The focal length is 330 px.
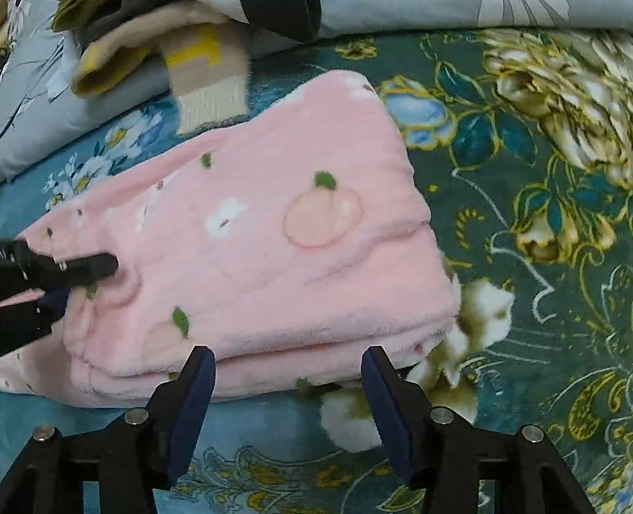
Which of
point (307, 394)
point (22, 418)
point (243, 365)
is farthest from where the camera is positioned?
point (22, 418)

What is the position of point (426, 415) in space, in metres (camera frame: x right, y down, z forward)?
(0.031, 0.042, 0.078)

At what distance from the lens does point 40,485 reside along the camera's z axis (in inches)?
1.57

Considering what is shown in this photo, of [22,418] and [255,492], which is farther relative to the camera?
[22,418]

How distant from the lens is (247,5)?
0.211 m

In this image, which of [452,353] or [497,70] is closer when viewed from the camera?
[452,353]

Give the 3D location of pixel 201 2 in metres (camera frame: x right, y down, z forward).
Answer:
(-0.099, -0.240, 0.226)

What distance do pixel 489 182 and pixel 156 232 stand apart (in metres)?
0.240

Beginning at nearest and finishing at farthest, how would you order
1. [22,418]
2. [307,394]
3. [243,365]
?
[243,365] < [307,394] < [22,418]

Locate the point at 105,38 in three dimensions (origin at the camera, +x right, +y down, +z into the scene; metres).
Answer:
(-0.210, -0.232, 0.234)

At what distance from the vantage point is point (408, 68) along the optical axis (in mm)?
260

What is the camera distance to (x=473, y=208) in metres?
0.218

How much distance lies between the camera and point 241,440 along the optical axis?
0.683 feet

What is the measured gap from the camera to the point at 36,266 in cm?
14.6

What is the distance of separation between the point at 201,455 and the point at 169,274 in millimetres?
144

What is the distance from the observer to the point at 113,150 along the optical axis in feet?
1.033

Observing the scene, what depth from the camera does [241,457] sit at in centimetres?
20.5

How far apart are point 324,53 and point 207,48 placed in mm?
114

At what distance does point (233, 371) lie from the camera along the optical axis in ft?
0.568

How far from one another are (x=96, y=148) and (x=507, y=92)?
17.77 inches

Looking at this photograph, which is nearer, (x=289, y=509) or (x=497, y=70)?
(x=289, y=509)

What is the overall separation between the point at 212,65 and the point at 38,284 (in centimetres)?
24.7

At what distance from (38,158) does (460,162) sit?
53.1cm
